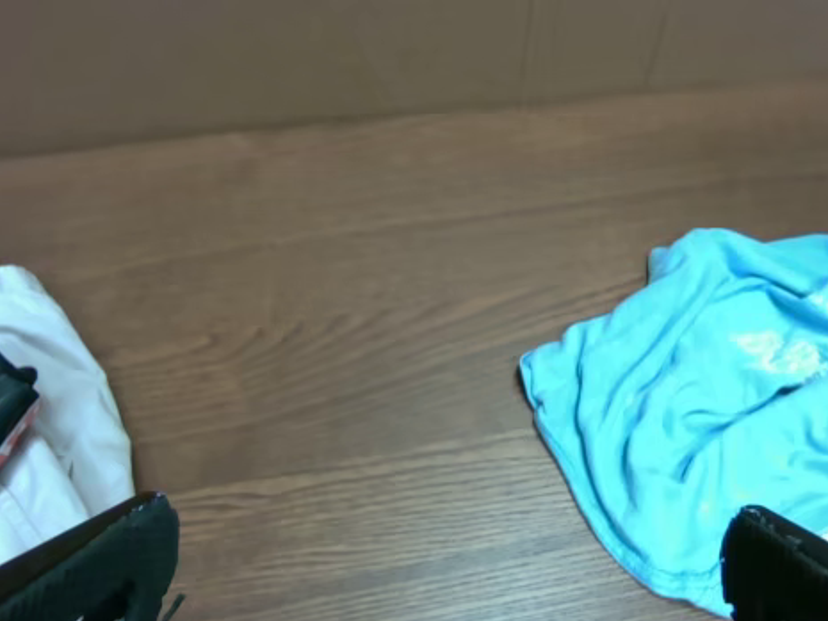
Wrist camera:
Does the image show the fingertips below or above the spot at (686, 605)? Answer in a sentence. In the image, the fingertips are above the spot at (686, 605).
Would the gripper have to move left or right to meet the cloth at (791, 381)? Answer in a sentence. The side of the gripper that the cloth at (791, 381) is on is the right.
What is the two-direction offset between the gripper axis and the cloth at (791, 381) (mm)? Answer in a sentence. Aligning the claw with the cloth at (791, 381) in the gripper's own frame takes 243 mm to the right and 148 mm down.
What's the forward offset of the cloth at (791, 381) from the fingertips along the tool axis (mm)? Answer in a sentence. The forward offset of the cloth at (791, 381) from the gripper's fingertips along the approach axis is 283 mm.
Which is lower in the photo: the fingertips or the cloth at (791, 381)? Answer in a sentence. In the photo, the fingertips appear lower than the cloth at (791, 381).
